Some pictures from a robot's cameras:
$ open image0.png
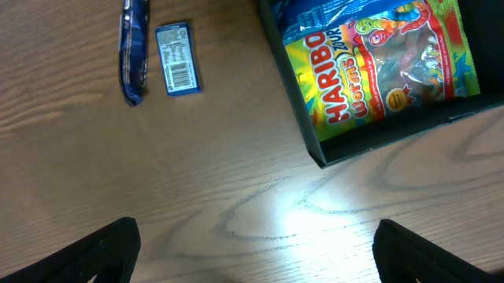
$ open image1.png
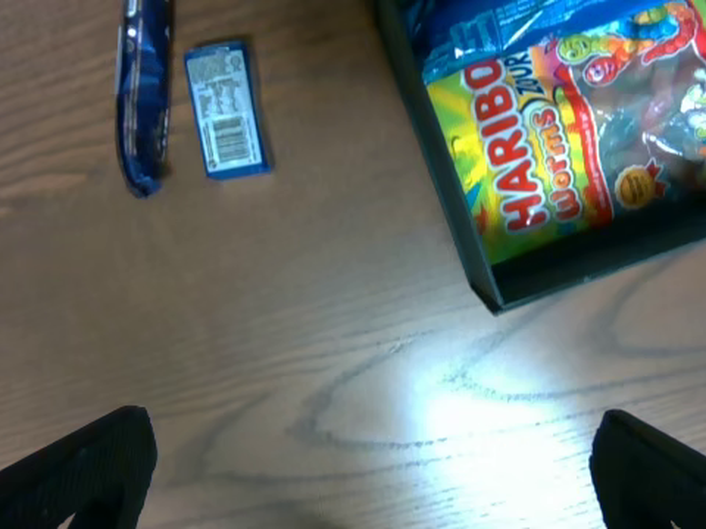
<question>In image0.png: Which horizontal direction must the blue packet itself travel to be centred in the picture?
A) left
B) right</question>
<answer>B</answer>
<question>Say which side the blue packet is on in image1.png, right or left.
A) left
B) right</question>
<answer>A</answer>
